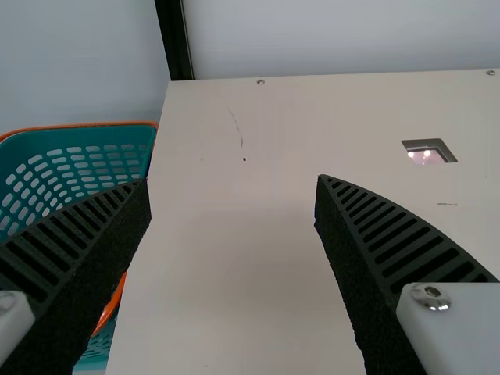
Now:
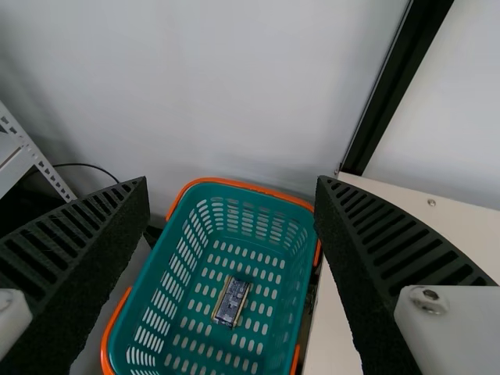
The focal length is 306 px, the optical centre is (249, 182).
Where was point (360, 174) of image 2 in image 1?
[191, 78]
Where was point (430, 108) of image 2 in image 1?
out of view
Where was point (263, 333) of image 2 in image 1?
hidden
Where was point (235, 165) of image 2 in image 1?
hidden
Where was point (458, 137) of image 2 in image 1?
[260, 13]
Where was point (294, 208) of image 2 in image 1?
[136, 131]
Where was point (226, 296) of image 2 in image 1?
hidden
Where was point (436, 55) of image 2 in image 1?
out of view
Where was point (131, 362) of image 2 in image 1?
out of view
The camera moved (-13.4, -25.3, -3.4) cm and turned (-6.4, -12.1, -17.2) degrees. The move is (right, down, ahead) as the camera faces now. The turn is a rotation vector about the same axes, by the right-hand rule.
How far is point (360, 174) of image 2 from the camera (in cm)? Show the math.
In image 1: (191, 78)
Lens distortion: small
Without the rotation = (191, 78) rotated by (6.4, 12.1, 17.2) degrees = (294, 36)
Shift in y = 36 - 174 = -138 px
Pixels from centre = 36 - 182 = -146 px
Depth = (focal length * move down - pixels from centre * move ahead) / shift = (306 * (-25.3) - (-146) * (-3.4)) / (-138) = (-7741.8 - 496.4) / (-138) = -8238.2 / (-138) = 59.7 cm
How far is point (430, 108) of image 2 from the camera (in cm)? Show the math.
In image 1: out of view, so can't triangulate
Depth by eye ~ 50.6 cm
